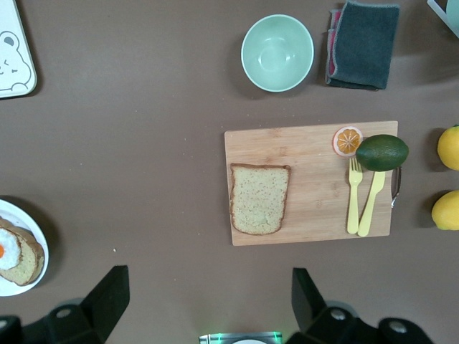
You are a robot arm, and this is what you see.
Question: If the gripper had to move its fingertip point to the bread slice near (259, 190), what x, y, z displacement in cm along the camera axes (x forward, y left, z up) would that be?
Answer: 39.0, -6.6, 2.6

